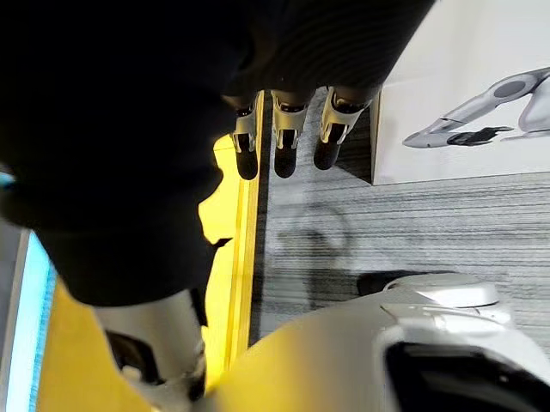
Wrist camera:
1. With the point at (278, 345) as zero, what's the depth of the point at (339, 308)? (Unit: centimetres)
~4 centimetres
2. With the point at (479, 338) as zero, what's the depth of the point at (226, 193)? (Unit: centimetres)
~30 centimetres
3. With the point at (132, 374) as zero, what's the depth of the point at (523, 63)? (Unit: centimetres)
~17 centimetres
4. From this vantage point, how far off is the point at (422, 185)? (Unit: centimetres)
~53 centimetres
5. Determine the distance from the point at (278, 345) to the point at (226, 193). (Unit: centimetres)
~37 centimetres
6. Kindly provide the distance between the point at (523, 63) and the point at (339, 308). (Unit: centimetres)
~29 centimetres
